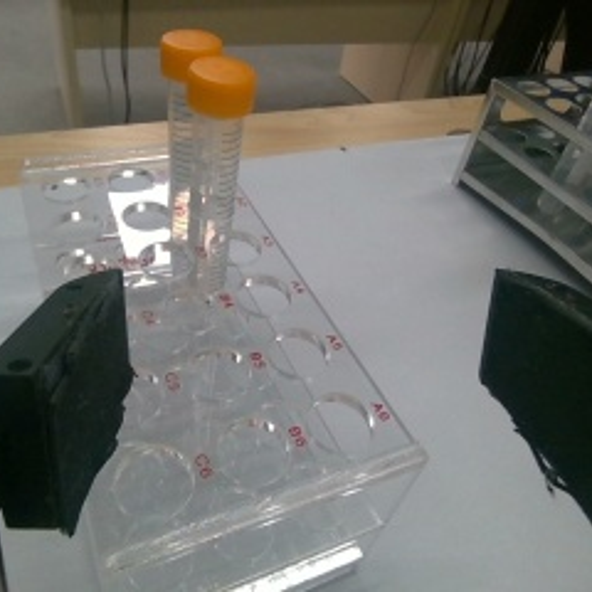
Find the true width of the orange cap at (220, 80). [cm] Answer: I'd put it at 2.0 cm.
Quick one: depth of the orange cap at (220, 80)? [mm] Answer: 156 mm from the camera.
